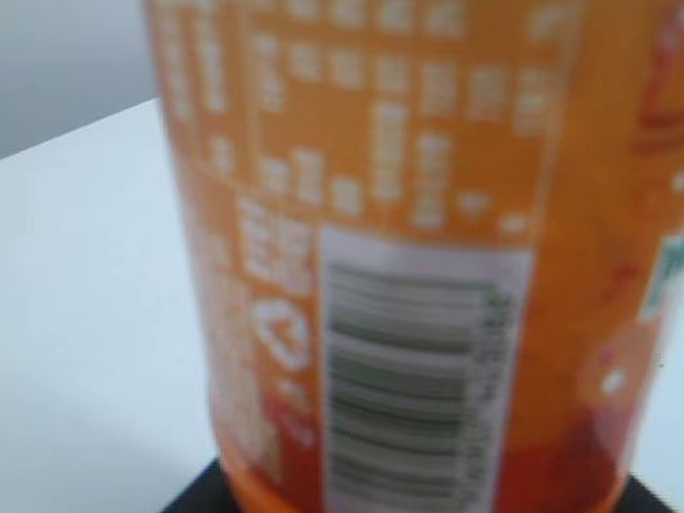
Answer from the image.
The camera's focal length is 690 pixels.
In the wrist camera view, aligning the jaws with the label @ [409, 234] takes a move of 0.1cm left and 5.8cm up.
